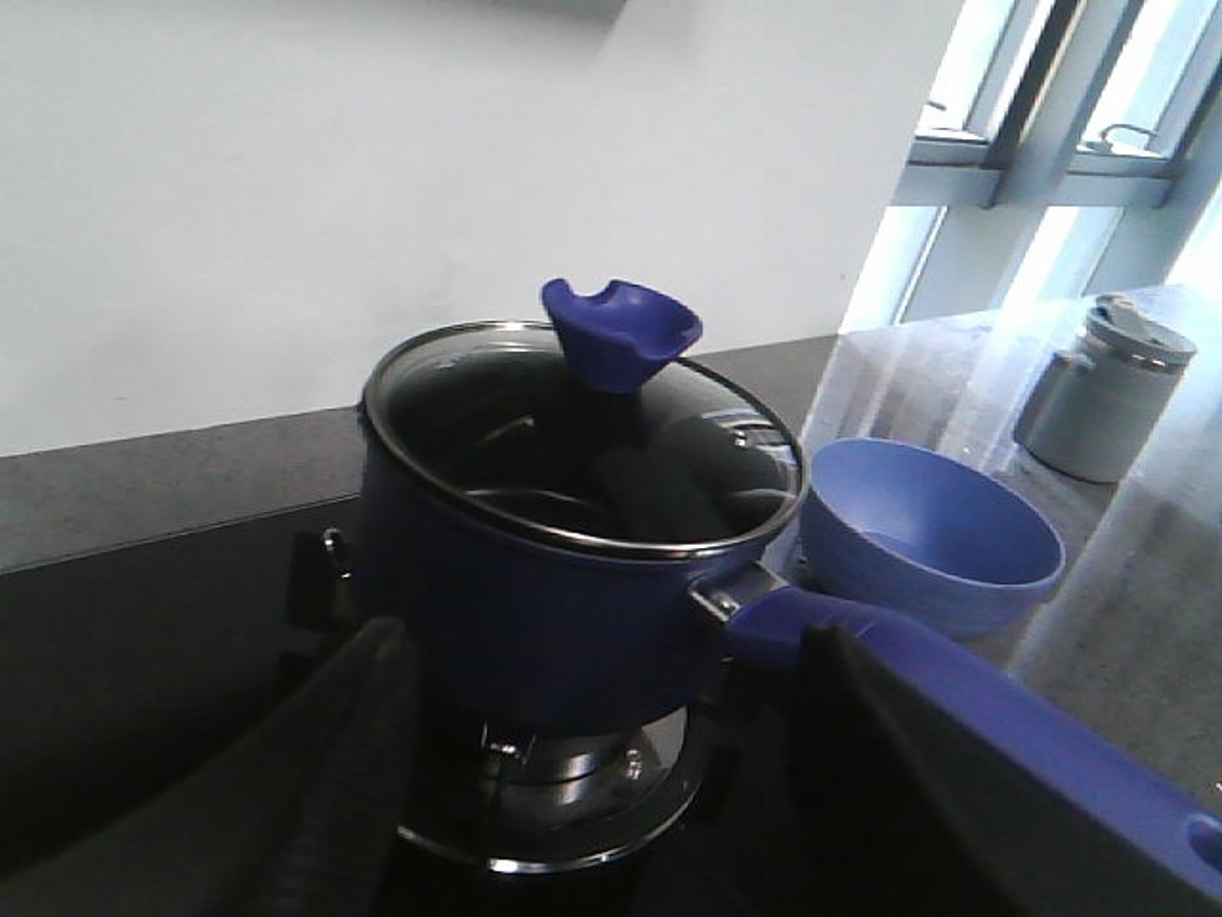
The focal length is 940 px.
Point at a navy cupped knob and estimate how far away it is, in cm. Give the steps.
Position in the image: (623, 329)
Endpoints: (558, 337), (699, 337)
Size in pixels = 699 - 558 = 141 px
Real size: about 4.9 cm
Distance = focal length * real size / size in pixels = 940 * 4.9 / 141 = 32.7 cm
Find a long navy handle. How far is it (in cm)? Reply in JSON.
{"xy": [993, 713], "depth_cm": 22.4}
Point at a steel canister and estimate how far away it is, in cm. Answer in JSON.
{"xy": [1095, 381], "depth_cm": 74.1}
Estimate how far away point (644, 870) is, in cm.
35.6
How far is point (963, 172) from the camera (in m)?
1.653
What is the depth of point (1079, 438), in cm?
76.4
